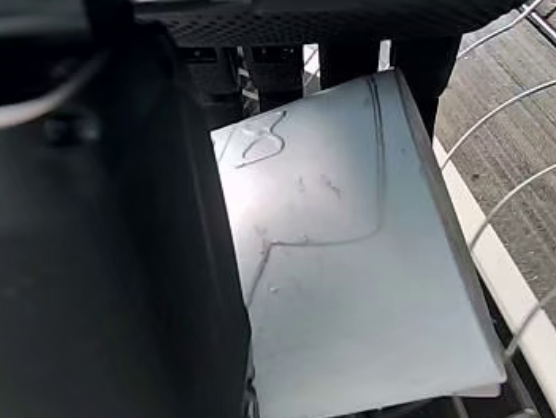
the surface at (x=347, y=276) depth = 0.09 metres
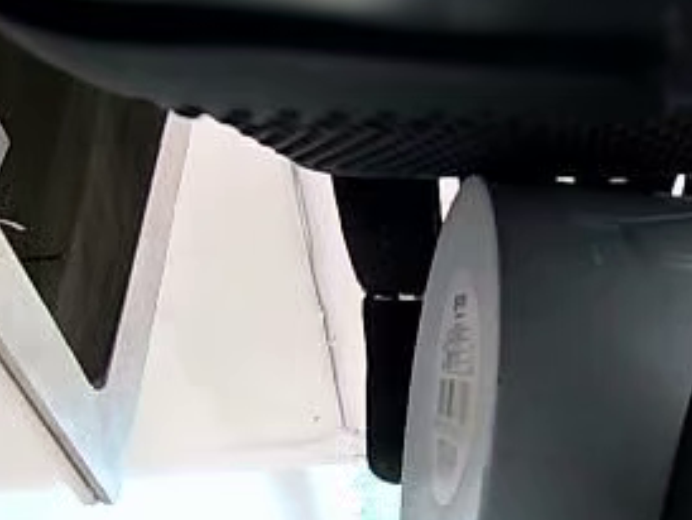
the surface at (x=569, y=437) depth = 0.07 metres
